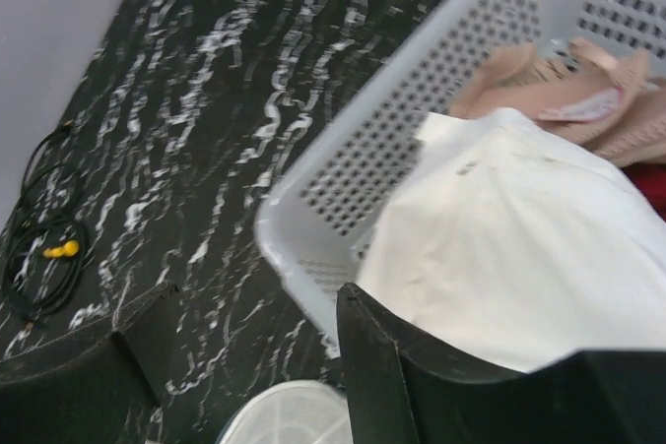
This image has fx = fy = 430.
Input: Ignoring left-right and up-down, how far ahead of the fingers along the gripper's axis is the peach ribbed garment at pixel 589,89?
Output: Roughly 18.1 centimeters ahead of the tips.
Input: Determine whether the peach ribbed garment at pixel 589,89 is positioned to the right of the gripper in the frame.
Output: Yep
